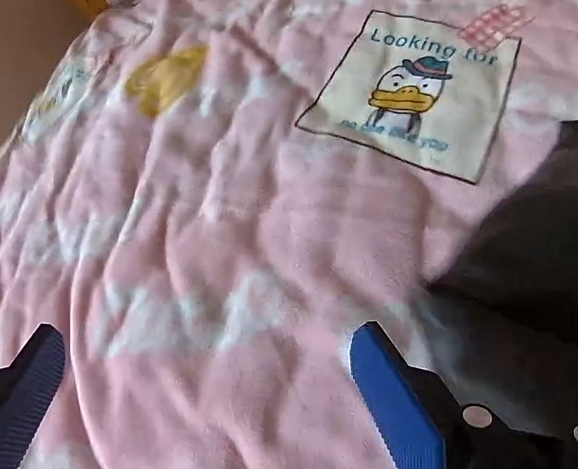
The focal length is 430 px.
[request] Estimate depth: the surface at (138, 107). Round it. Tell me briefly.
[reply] Close to 19 inches.
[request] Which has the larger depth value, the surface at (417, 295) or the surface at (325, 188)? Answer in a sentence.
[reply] The more distant is the surface at (325, 188).
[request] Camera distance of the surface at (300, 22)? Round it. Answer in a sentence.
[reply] It's about 18 inches away.
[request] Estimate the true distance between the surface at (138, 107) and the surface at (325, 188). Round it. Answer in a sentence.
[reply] That's roughly 11 inches.
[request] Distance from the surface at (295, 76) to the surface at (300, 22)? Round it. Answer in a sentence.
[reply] I get 4 inches.
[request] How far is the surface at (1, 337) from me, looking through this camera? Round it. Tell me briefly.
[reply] Somewhere near 13 inches.
